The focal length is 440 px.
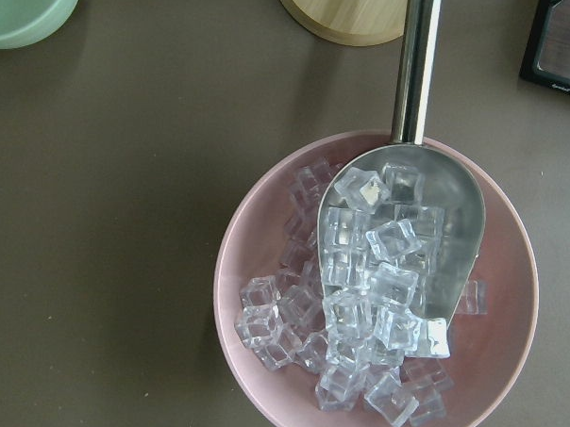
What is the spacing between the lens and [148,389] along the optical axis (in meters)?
0.350

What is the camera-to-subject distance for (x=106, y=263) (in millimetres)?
351

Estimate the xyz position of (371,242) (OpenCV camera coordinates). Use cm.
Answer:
(5.3, 1.8, 26.8)

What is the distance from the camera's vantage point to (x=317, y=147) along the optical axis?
265 mm

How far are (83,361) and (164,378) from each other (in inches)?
2.57

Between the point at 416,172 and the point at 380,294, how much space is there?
7.7cm

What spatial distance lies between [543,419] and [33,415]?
0.416 metres

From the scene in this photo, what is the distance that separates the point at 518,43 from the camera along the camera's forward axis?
0.376 meters

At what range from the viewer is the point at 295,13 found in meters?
0.360

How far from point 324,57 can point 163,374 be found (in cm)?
29.1

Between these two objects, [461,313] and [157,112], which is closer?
[461,313]

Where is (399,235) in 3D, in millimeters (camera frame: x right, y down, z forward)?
(69, 13, 262)

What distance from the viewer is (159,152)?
0.356 metres

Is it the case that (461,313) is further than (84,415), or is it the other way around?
(84,415)

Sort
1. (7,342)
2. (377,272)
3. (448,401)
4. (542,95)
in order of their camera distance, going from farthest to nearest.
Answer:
(542,95)
(7,342)
(448,401)
(377,272)

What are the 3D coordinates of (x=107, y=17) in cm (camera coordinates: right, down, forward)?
(-14.6, -16.2, 35.6)

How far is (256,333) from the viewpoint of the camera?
28.9 cm

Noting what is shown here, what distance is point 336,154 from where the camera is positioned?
278 millimetres

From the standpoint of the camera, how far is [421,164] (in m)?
0.256

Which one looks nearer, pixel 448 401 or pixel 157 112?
pixel 448 401

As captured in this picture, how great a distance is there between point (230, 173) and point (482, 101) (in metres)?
0.224

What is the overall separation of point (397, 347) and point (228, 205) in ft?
0.564

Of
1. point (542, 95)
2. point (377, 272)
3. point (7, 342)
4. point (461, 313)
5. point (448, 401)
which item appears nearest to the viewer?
point (377, 272)
